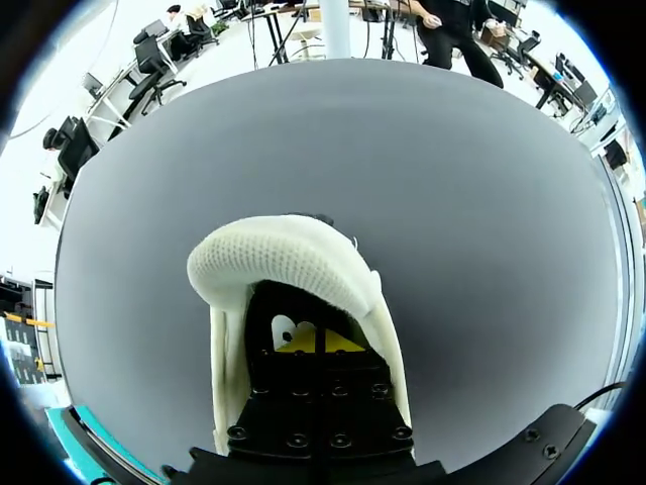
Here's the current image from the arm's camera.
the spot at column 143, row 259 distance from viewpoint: 7 inches
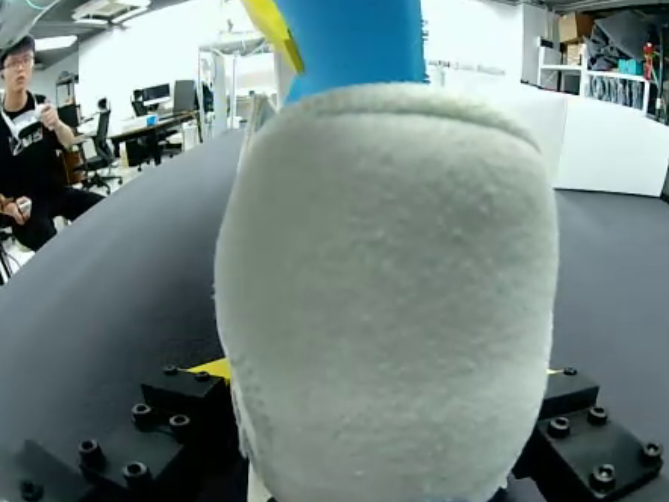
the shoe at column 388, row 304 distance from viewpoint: 2 inches
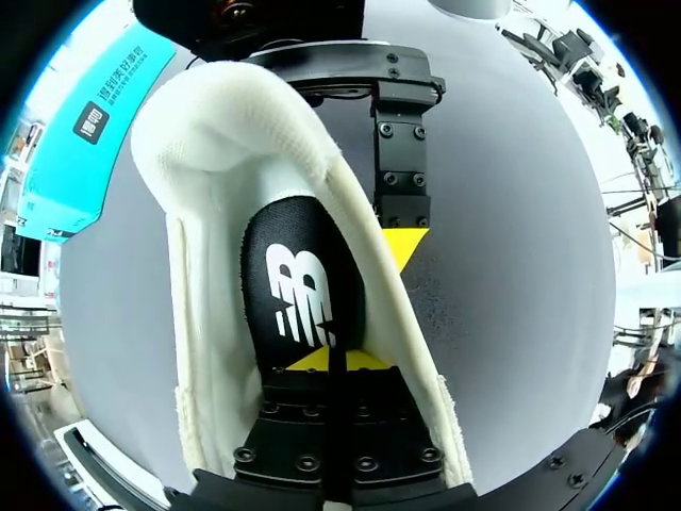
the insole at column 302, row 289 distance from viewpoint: 4 inches
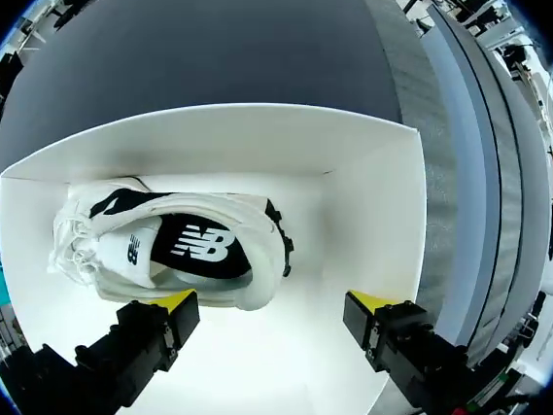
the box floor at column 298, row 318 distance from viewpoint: 8 inches
